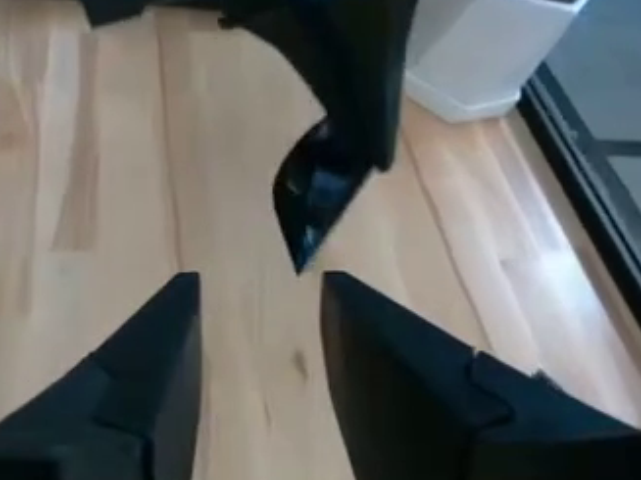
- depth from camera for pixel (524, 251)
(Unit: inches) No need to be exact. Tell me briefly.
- The range from the camera to pixel (524, 251) is 21 in.
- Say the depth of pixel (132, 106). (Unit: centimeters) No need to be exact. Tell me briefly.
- The distance between the lens and pixel (132, 106) is 51 cm.
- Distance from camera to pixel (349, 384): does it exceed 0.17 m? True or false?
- false
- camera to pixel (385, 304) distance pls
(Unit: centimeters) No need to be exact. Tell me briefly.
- Pixel (385, 304) has a depth from the camera of 10 cm.
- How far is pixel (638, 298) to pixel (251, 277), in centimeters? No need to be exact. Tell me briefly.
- Pixel (638, 298) and pixel (251, 277) sit about 30 cm from each other.
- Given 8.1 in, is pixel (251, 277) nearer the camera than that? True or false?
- false
